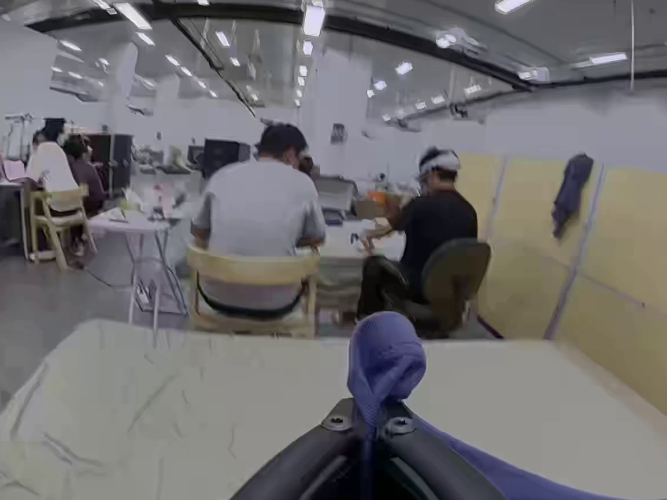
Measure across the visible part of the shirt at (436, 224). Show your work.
Physical size ≈ 51.4 cm
Edge pixels: (399, 265), (463, 197)
Size in the image = √((463 − 399)² + (265 − 197)²) = 93 px
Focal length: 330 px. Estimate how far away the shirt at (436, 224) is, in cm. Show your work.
Distance = focal length × physical size / size in the image = 330 × 51.4 / 93 = 182.4 cm
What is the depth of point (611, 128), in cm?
511.3
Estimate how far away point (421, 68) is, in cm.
686.6
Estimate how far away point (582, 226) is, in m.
1.705
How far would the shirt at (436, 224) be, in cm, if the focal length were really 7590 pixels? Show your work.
Distance = focal length × physical size / size in the image = 7590 × 51.4 / 93 = 4194.9 cm
